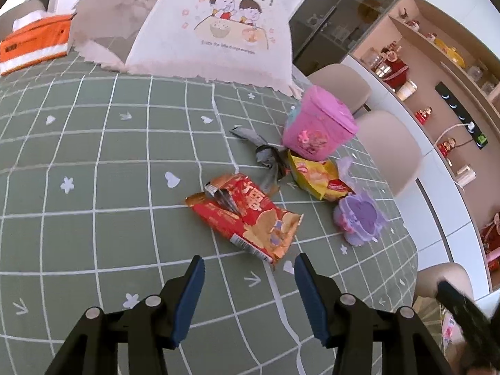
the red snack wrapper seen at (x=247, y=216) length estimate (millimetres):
96
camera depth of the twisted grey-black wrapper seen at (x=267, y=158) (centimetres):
26.4
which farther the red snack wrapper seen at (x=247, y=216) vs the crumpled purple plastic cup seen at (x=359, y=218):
crumpled purple plastic cup
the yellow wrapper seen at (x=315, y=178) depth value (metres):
0.282
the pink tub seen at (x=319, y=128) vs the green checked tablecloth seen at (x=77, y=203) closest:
green checked tablecloth
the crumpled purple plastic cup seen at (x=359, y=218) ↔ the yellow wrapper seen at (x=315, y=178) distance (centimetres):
8.5
